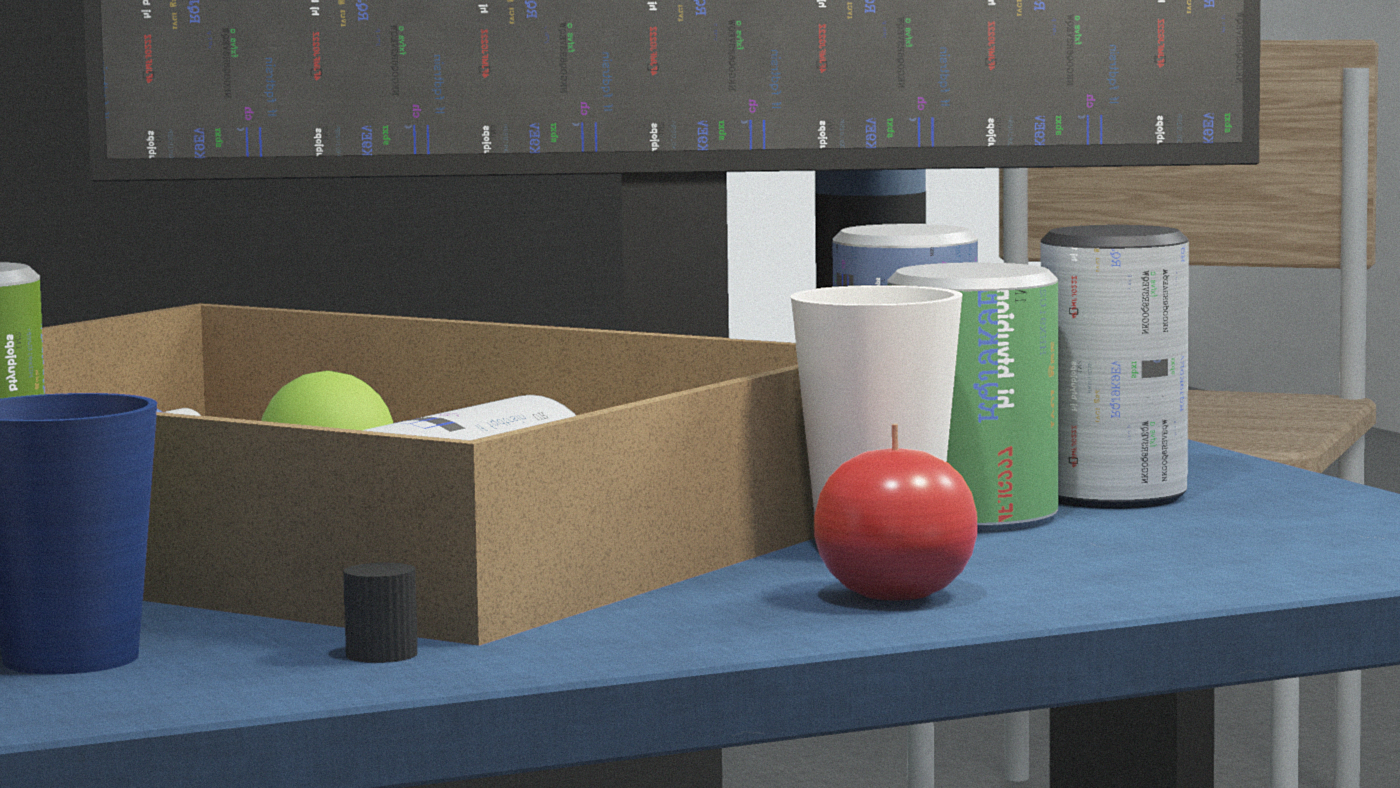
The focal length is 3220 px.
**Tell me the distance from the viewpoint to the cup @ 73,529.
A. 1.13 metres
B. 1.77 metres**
A. 1.13 metres

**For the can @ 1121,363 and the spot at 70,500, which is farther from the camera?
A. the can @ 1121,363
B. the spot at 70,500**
A. the can @ 1121,363

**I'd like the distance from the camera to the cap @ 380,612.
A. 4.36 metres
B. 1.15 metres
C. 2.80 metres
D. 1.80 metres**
B. 1.15 metres

